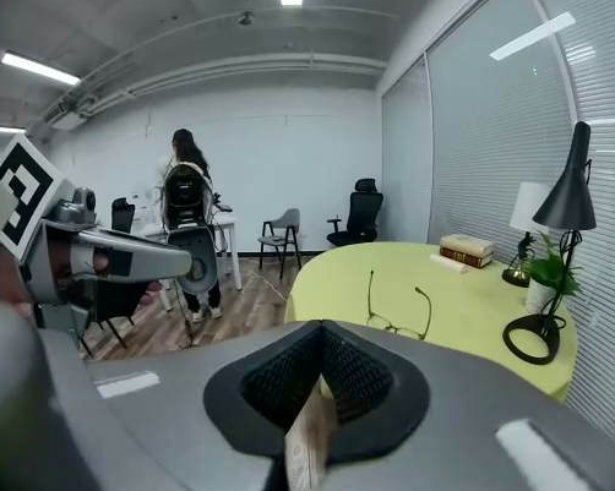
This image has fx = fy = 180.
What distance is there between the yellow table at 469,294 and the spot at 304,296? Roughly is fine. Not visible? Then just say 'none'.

55 cm

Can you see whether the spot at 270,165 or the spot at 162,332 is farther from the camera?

the spot at 270,165

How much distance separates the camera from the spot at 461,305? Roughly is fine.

44 cm

